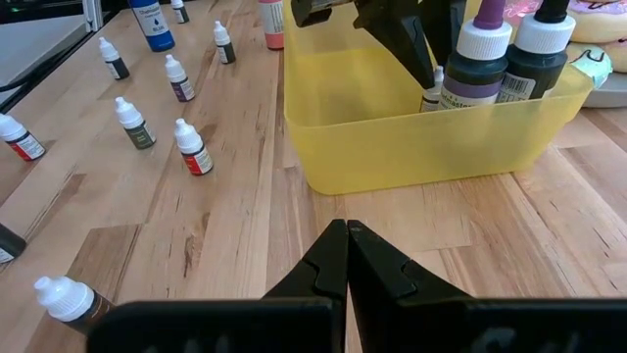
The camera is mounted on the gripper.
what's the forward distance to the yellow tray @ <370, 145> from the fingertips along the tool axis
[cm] Roughly 9.0 centimeters.
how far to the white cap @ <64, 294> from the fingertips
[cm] approx 14.4 centimeters
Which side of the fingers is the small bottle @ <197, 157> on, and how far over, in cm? About 10.3 centimeters to the left, I think.
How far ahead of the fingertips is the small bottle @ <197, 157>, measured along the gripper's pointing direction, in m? 0.143 meters.
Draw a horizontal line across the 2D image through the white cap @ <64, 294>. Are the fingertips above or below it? The fingertips appear above the white cap @ <64, 294> in the 2D image.
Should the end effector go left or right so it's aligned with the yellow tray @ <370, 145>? Going by the photo, right.
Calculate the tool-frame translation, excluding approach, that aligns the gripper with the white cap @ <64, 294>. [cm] It's 13.2 centimeters to the left and 5.1 centimeters down in the gripper's frame.
